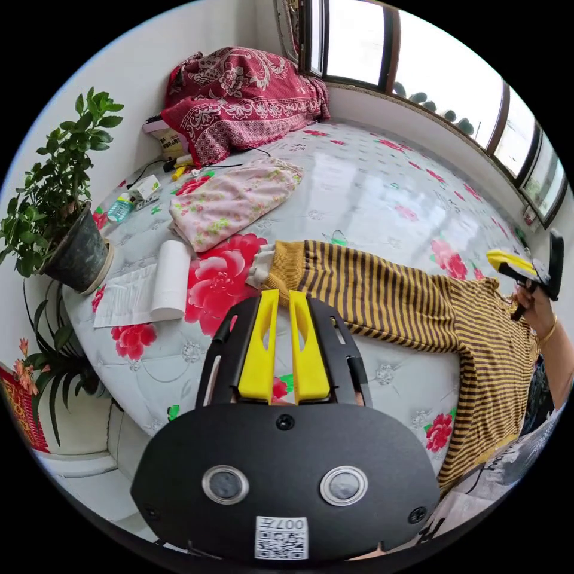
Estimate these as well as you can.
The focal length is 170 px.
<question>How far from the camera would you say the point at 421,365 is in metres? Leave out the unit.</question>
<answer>0.199</answer>
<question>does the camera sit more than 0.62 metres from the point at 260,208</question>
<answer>No.</answer>
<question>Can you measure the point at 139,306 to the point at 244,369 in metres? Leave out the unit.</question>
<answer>0.290</answer>
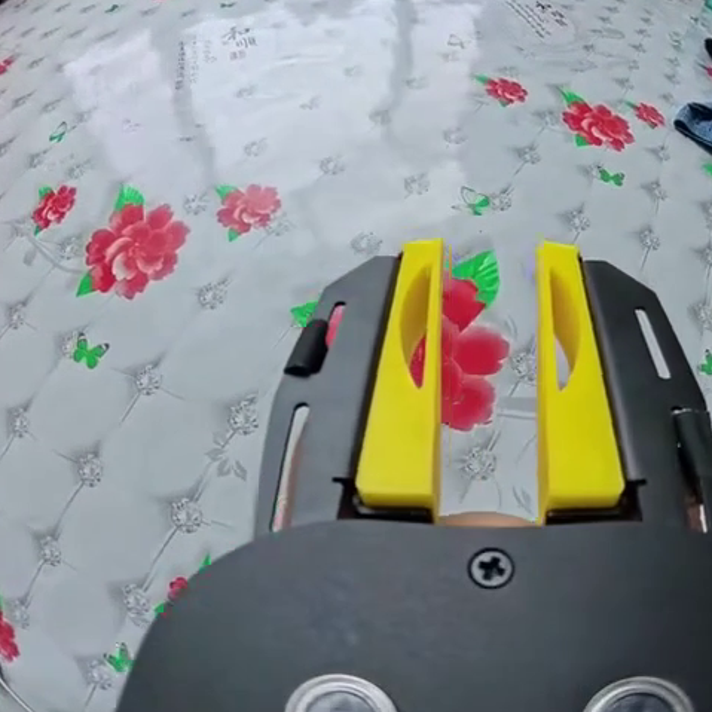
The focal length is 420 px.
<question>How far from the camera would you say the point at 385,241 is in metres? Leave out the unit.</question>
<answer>0.434</answer>
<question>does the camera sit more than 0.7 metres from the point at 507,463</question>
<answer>No.</answer>
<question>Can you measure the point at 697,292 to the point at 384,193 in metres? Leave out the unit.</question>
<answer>0.409</answer>
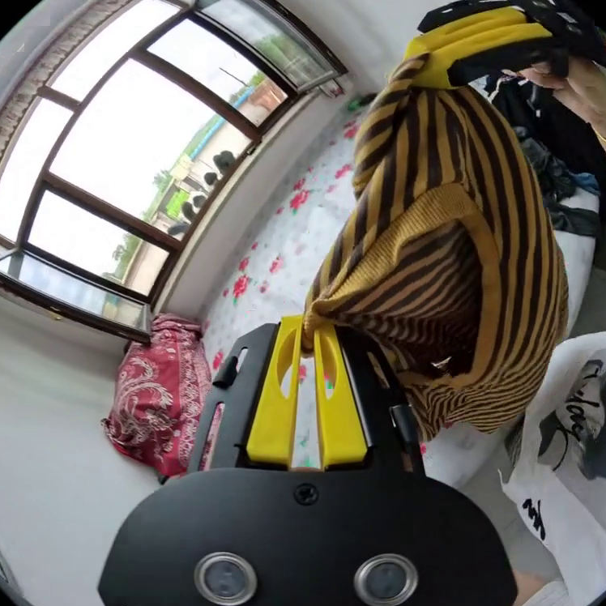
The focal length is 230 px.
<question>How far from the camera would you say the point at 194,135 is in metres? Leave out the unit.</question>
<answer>1.363</answer>
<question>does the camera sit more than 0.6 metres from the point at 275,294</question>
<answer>Yes.</answer>
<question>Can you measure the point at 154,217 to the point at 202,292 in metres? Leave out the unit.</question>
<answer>0.710</answer>
